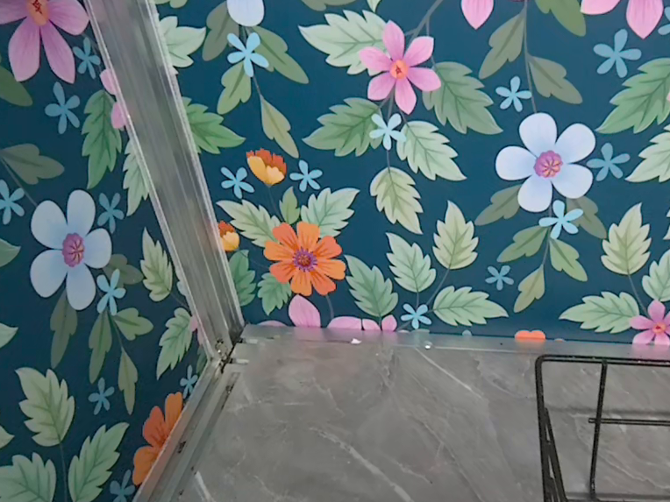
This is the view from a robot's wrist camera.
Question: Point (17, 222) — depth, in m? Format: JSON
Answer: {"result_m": 0.454}

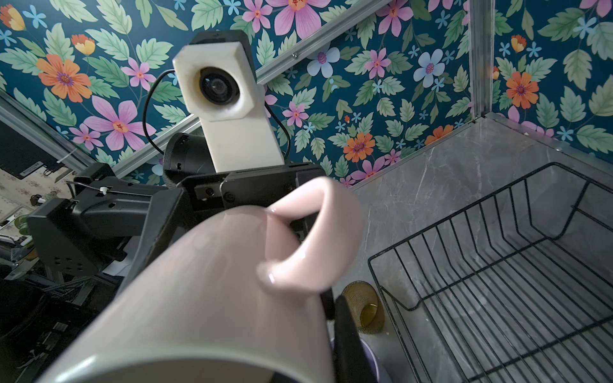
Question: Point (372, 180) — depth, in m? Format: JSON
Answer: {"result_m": 0.664}

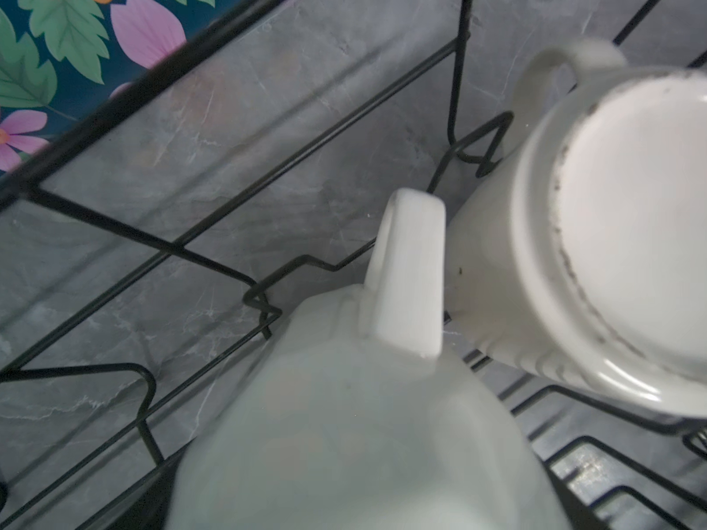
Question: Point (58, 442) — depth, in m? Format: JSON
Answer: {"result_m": 0.178}

